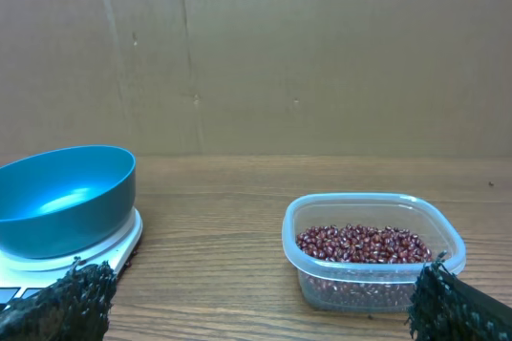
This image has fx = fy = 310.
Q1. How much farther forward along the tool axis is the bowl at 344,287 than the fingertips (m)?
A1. 0.123 meters

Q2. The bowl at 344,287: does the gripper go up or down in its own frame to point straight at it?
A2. down

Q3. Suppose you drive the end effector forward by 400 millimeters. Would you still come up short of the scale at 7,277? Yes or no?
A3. no

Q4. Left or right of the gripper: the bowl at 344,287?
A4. right

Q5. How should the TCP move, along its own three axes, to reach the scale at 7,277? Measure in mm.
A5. left 266 millimeters, down 162 millimeters and forward 165 millimeters

